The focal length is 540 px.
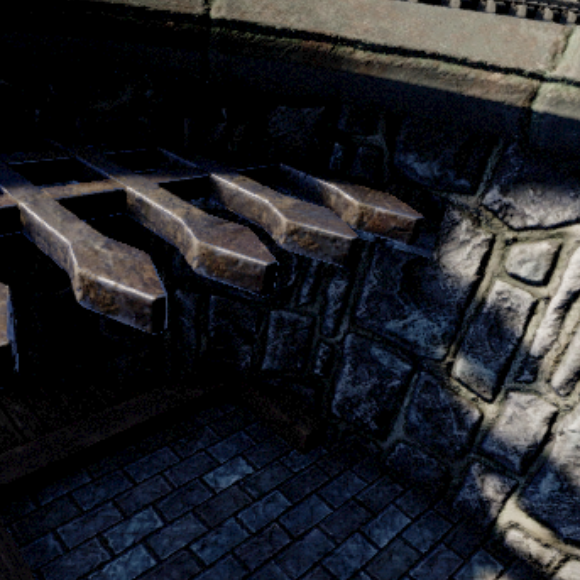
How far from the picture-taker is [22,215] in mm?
2172

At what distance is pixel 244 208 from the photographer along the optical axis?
2731 millimetres

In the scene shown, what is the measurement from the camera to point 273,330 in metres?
3.81

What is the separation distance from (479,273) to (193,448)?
7.14 ft

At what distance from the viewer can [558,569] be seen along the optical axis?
319 centimetres

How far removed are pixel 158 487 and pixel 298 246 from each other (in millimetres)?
1927

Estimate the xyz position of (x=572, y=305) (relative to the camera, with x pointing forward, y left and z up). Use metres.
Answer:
(2.82, -1.39, -0.09)

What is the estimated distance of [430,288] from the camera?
3.27m

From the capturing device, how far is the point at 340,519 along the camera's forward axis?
3371mm

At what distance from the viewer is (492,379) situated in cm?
321

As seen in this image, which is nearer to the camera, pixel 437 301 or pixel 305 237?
pixel 305 237

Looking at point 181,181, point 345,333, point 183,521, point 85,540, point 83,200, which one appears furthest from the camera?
point 345,333

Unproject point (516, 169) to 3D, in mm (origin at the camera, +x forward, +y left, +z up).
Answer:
(2819, -1096, 572)

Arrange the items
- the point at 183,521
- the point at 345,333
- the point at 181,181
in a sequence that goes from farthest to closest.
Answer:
1. the point at 345,333
2. the point at 183,521
3. the point at 181,181

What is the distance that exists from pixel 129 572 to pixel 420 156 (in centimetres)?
276

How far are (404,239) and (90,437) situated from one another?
223 centimetres

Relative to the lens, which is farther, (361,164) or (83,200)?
(361,164)

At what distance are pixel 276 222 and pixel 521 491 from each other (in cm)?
221

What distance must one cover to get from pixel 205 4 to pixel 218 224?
1.23 m

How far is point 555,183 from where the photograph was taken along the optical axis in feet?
8.98

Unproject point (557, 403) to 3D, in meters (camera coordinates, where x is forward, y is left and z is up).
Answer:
(2.98, -1.42, -0.62)

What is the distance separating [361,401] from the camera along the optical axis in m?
3.79

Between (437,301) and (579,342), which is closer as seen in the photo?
(579,342)
